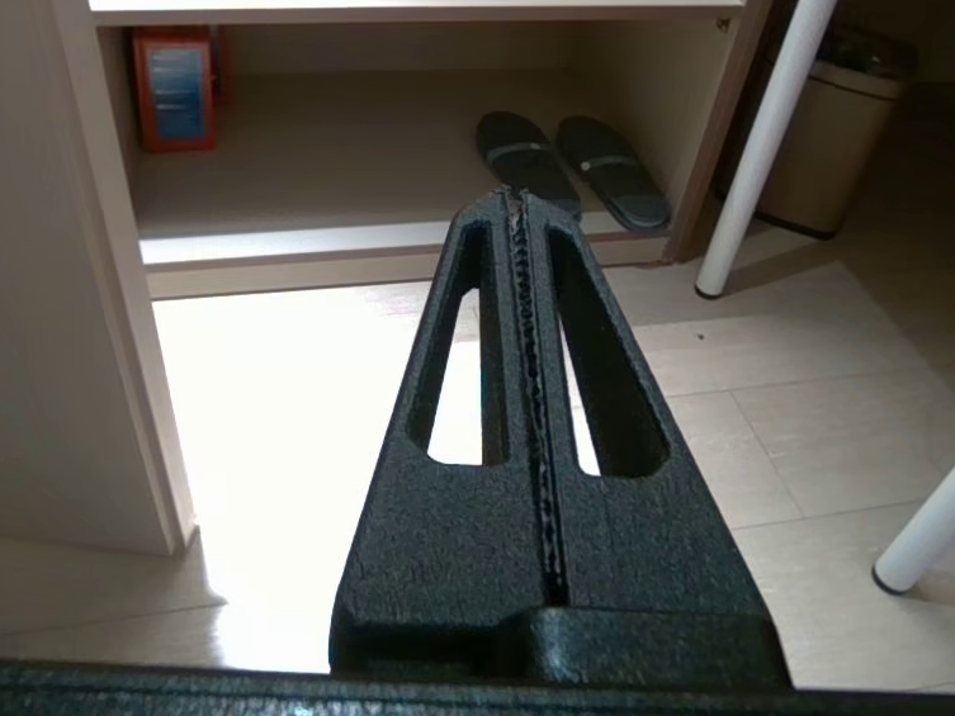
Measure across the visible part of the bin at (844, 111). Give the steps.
True size: about 32.6 cm
Edges: (795, 231), (876, 36)
Apparent size = sqrt((876 - 795)^2 + (231 - 36)^2) = 211 px
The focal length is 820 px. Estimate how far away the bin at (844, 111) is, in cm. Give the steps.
Distance from the camera = focal length * true size / apparent size = 820 * 32.6 / 211 = 126.7 cm
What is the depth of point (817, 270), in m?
1.28
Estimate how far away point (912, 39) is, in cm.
174.5
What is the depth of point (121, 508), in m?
0.80
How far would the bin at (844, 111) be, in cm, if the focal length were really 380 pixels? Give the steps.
Distance from the camera = focal length * true size / apparent size = 380 * 32.6 / 211 = 58.7 cm
